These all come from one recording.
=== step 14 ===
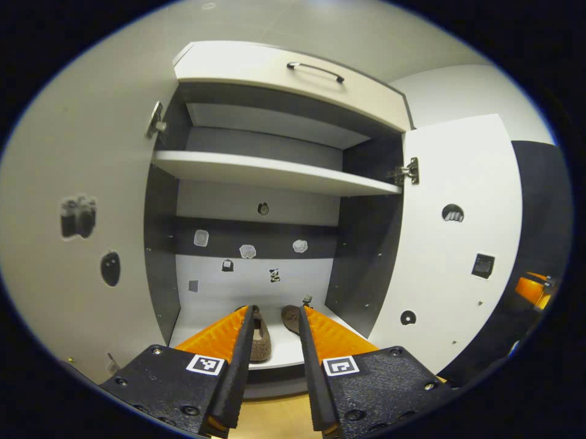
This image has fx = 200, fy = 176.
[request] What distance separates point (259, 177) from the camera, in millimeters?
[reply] ~371mm
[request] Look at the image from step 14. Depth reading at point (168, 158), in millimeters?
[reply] ~231mm
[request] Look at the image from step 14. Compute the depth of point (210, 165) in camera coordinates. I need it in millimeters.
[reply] ~279mm
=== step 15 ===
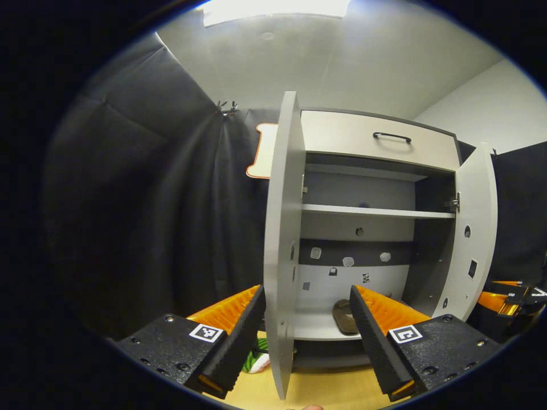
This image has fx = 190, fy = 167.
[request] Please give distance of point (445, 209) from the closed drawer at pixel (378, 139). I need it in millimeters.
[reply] ~350mm
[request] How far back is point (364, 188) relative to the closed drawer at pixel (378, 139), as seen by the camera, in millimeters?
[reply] ~275mm
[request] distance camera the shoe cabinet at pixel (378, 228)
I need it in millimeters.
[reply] ~617mm
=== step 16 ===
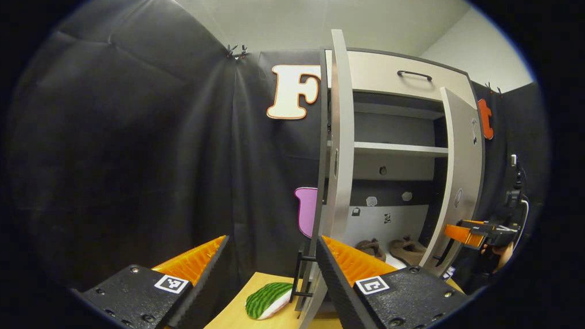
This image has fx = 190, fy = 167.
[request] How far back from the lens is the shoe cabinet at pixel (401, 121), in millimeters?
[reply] ~625mm
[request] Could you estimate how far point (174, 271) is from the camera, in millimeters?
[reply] ~73mm
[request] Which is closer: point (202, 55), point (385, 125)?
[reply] Point (202, 55)
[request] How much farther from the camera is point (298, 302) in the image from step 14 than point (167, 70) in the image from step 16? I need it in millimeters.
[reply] 295mm
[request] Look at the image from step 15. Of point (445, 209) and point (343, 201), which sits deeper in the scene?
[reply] Point (343, 201)
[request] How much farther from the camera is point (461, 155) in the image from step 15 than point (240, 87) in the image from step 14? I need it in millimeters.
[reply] 60mm
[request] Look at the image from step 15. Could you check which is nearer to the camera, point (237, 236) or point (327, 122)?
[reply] Point (327, 122)
